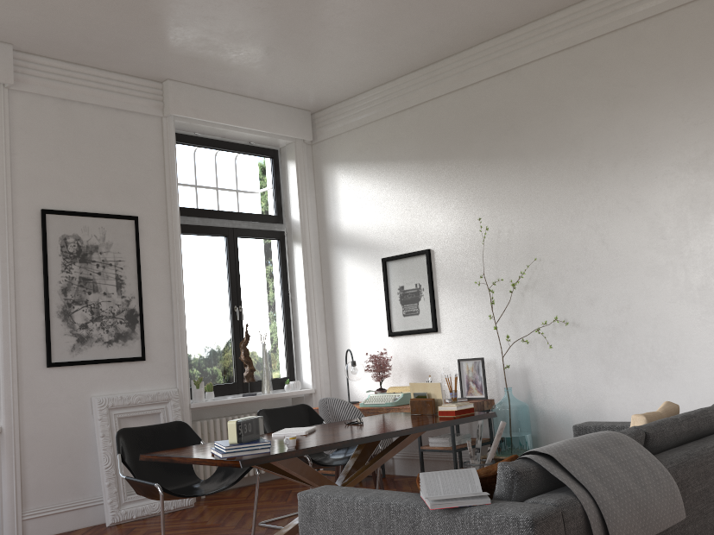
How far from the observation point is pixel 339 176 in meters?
8.42

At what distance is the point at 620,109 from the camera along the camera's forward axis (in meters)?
6.12

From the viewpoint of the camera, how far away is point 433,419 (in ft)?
17.0

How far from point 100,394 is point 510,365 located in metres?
3.58

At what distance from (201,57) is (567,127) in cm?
328

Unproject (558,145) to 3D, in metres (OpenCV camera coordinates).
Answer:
(1.71, -1.04, 6.51)

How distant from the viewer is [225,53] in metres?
6.84

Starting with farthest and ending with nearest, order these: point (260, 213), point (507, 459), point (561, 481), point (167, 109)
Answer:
point (260, 213) → point (167, 109) → point (507, 459) → point (561, 481)

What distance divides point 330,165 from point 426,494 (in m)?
5.99

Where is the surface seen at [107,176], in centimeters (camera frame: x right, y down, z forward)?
(-225, -82, 691)

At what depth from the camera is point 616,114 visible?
6141 millimetres

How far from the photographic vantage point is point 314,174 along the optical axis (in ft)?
28.6

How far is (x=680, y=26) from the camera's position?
5.79m

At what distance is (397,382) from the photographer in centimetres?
775

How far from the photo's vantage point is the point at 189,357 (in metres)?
7.58

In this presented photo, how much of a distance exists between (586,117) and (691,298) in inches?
67.5

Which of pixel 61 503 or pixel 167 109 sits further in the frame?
pixel 167 109

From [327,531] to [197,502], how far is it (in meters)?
4.15

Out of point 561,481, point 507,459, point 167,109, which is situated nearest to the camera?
point 561,481

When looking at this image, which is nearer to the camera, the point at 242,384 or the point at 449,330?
the point at 449,330

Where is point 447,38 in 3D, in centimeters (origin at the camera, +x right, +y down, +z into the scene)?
(82, -207, 691)

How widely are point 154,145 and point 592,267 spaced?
13.7 ft

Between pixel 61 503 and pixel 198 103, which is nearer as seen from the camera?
pixel 61 503
